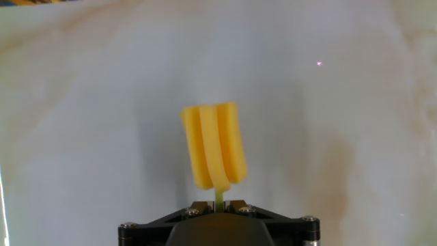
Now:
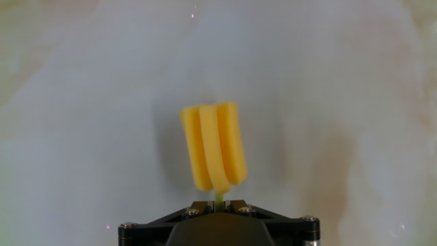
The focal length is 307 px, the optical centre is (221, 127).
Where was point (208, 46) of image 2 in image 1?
[218, 67]
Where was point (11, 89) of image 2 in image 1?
[40, 113]
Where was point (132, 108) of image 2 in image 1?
[151, 126]
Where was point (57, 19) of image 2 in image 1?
[79, 48]
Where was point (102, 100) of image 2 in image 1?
[123, 120]
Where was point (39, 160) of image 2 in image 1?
[69, 177]
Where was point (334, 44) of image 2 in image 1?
[332, 61]
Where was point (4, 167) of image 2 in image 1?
[37, 184]
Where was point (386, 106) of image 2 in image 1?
[380, 116]
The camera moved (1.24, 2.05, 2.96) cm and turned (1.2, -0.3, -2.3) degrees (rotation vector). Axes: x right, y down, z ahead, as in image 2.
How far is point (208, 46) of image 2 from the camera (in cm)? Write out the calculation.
Same point in image 1: (218, 67)
Lens distortion: small
With the camera's turn undone = (218, 67) rotated by (-1.2, 0.3, 2.3) degrees = (222, 74)
Parallax in y = 74 - 46 = 28 px
Pixels from centre = 74 - 127 = -53 px
Depth = (focal length * move down - pixels from centre * move ahead) / parallax = (307 * 2.05 - (-53) * 2.96) / 28 = (629.35 - (-156.88)) / 28 = 786.23 / 28 = 28.1 cm
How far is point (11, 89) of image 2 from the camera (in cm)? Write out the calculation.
Same point in image 1: (40, 113)
Lens distortion: small
With the camera's turn undone = (40, 113) rotated by (-1.2, 0.3, 2.3) degrees = (43, 112)
Parallax in x = 43 - 11 = 32 px
Pixels from centre = 43 - 221 = -178 px
Depth = (focal length * move right - pixels from centre * move ahead) / parallax = (307 * 1.24 - (-178) * 2.96) / 32 = (380.68 - (-526.88)) / 32 = 907.56 / 32 = 28.4 cm
